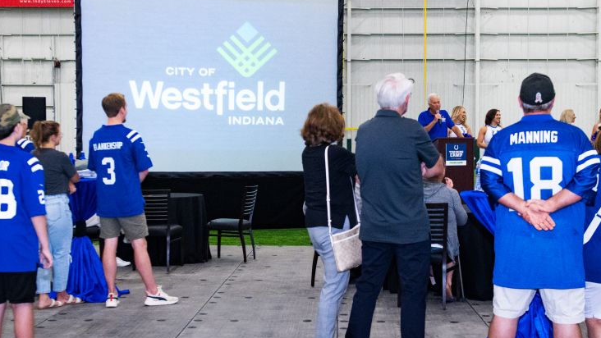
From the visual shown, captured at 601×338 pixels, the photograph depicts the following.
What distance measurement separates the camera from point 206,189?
1049cm

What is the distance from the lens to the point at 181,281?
23.2ft

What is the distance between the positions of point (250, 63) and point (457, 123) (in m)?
3.11

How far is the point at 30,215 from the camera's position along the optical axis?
3744 millimetres

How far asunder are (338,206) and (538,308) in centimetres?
111

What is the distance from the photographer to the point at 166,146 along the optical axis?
10.1 m

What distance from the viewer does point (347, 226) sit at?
13.9ft

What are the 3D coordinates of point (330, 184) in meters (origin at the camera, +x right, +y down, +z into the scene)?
(0.16, 0.08, 4.18)

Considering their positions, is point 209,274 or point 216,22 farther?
point 216,22

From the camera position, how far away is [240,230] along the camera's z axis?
8.11 metres

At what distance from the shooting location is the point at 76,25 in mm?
9755

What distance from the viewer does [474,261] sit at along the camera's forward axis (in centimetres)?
611

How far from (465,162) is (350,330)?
6.52 m

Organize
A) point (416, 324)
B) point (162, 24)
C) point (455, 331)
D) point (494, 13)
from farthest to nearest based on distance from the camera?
point (494, 13), point (162, 24), point (455, 331), point (416, 324)

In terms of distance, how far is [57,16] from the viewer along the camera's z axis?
71.8ft

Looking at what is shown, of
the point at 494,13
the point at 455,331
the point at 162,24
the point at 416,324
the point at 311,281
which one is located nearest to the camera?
the point at 416,324

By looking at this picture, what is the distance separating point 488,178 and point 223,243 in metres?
6.89

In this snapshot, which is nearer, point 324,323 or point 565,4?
point 324,323

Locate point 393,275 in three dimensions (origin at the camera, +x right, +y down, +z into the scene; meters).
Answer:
(0.74, 0.84, 6.39)

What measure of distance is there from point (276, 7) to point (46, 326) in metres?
6.20

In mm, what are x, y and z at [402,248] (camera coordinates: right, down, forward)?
(485, 376, 3837)

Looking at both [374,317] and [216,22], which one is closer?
[374,317]

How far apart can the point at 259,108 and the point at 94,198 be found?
4105 mm
